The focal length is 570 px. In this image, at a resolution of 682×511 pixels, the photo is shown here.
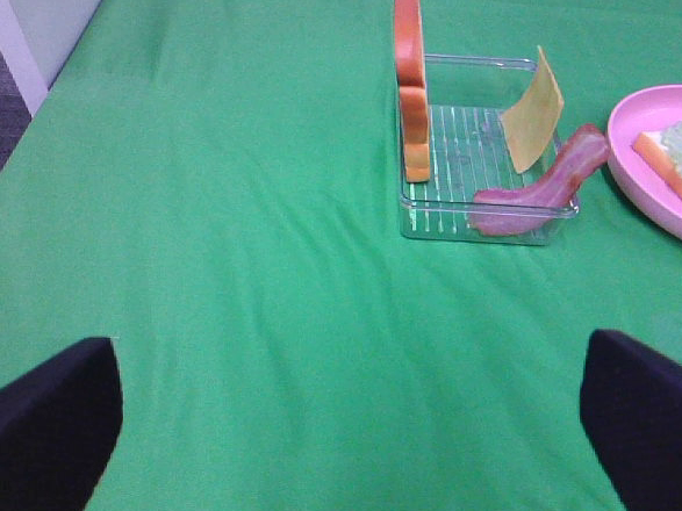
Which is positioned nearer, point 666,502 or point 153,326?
point 666,502

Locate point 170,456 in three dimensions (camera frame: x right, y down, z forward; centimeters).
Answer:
(-10.2, 12.0, 35.5)

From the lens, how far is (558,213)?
0.441 m

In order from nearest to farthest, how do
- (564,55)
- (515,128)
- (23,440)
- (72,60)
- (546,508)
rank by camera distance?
(23,440) → (546,508) → (515,128) → (72,60) → (564,55)

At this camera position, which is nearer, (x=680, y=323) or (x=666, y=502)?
(x=666, y=502)

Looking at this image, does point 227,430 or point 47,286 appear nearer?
point 227,430

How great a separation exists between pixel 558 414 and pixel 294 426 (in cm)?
17.1

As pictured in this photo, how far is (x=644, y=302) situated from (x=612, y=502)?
6.12 inches

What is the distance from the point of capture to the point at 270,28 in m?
0.638

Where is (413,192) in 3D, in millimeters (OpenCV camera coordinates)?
(62, -55, 493)

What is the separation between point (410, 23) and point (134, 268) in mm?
278

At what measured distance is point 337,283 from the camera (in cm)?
43.4

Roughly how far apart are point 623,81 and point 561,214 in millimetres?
259

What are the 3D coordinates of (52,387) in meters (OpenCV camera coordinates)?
(-0.047, 0.022, 0.097)

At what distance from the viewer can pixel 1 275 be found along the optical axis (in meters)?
0.427

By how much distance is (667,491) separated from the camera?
9.6cm

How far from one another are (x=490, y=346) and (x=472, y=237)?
3.76 inches

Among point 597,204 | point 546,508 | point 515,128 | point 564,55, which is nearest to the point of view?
point 546,508

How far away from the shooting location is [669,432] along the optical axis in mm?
94

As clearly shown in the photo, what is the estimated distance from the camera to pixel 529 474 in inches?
14.05

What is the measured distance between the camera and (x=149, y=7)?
0.652 meters

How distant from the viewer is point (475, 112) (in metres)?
0.562

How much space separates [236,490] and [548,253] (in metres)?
0.289
